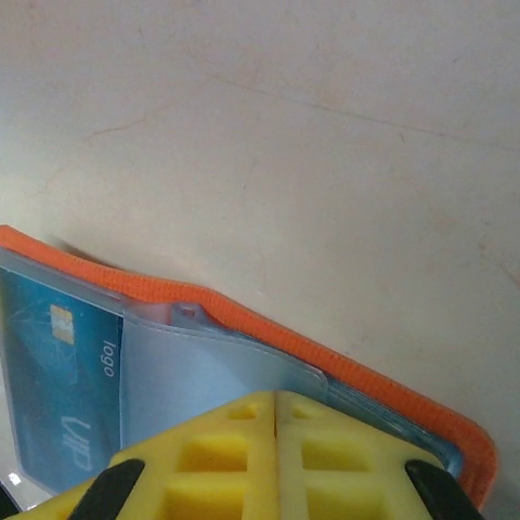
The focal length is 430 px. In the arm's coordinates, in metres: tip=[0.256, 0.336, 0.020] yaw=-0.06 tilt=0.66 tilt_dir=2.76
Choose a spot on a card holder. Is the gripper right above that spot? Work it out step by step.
Card holder: pixel (358, 375)
Spot straight below the gripper: (292, 397)
Gap right in the image ~ 0.016 m
Gap up in the image ~ 0.012 m
Image right, in the arm's axes = (cos(yaw), sin(yaw)) = (cos(-0.06), sin(-0.06)) = (0.998, -0.060)
Image up, in the arm's axes = (-sin(yaw), cos(yaw)) = (0.060, 0.998)
Move = gap right * image right + gap up * image up = 0.016 * (0.998, -0.060) + 0.012 * (0.060, 0.998) = (0.017, 0.011) m
New position = tip + move = (0.256, 0.336) + (0.017, 0.011) = (0.273, 0.347) m
Length of the move = sqrt(0.017**2 + 0.011**2) = 0.02025 m
Lined up (within 0.02 m)? 0.02025 >= 0.02, so no
